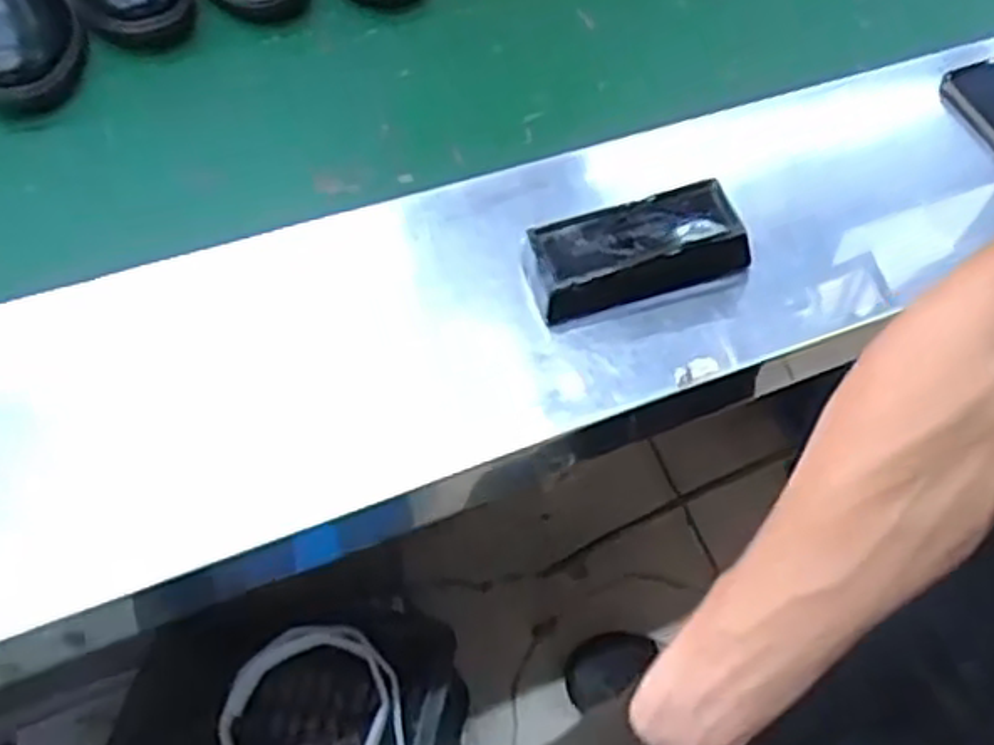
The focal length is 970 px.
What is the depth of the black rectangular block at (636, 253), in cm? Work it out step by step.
Edges: (529, 282), (742, 223)
Actual size ≈ 16.0 cm
Size in the image = √((742 - 529)² + (282 - 223)²) = 221 px
Depth = focal length × actual size / size in the image = 970 × 16.0 / 221 = 70.2 cm
